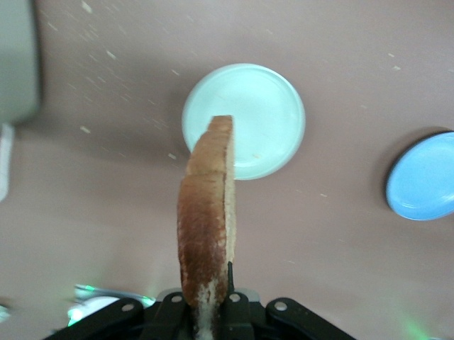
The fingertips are 34.8 cm off the work surface.
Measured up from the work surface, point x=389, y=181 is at 1.6 cm.
